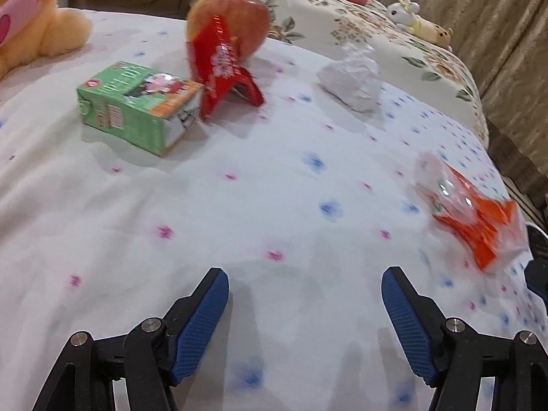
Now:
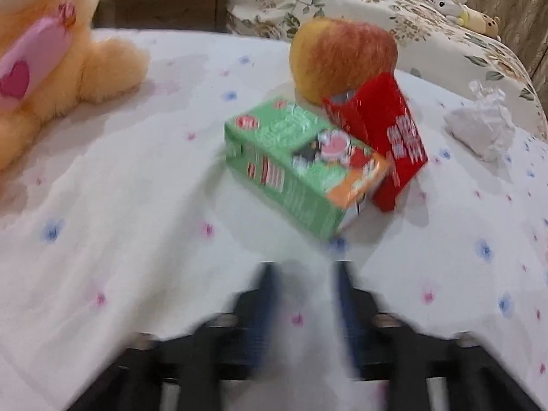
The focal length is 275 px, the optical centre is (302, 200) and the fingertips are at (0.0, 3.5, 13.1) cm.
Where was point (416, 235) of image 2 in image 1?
[235, 140]
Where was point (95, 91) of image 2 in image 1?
[51, 46]
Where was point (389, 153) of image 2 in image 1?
[211, 72]
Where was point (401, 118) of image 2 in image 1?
[219, 46]
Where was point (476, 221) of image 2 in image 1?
[314, 141]
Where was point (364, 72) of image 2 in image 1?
[228, 29]
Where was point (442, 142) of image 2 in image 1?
[306, 91]
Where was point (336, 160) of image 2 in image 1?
[158, 90]
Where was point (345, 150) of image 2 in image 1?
[166, 83]
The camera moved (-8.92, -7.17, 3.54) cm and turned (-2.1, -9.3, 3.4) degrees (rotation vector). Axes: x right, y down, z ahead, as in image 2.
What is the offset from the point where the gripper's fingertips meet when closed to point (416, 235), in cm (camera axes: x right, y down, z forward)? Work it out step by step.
Match in image 1: (235, 140)
Lens distortion: too large to triangulate
Depth ≈ 15.8 cm
Right of the camera ≈ 7.0 cm
Down from the camera ≈ 2.1 cm
From the fingertips = (right, down, depth) - fingertips = (7.0, 2.1, 15.8) - (0.0, 3.5, 13.1) = (7.0, -1.4, 2.7) cm
Between the fingers? no
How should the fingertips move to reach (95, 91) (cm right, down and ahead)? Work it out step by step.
Match in image 1: (51, 46)
Lens distortion: too large to triangulate
Depth ≈ 18.0 cm
Right of the camera ≈ -18.6 cm
Down from the camera ≈ -9.9 cm
From the fingertips = (right, down, depth) - fingertips = (-18.6, -9.9, 18.0) - (0.0, 3.5, 13.1) = (-18.6, -13.4, 4.9) cm
Between the fingers? no
